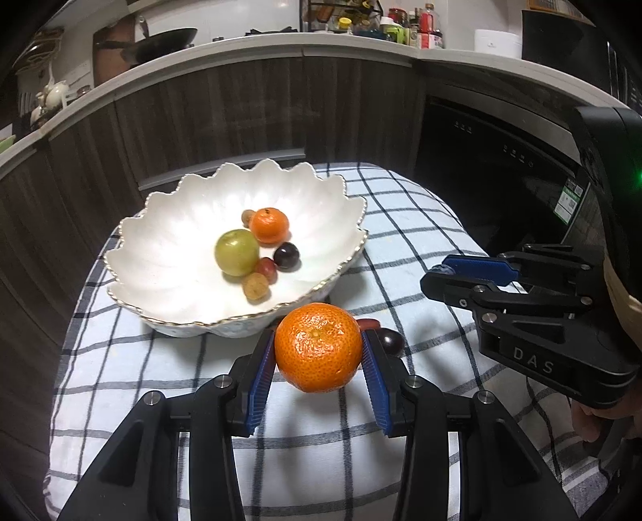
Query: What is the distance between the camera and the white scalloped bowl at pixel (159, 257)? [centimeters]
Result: 25.6 centimeters
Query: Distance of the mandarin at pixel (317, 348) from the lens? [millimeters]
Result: 100 millimeters
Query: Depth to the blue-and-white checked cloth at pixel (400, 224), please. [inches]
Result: 12.7 inches
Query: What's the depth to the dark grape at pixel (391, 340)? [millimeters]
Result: 180 millimeters
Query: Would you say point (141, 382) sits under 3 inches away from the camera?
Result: No
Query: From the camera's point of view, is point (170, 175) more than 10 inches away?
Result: Yes
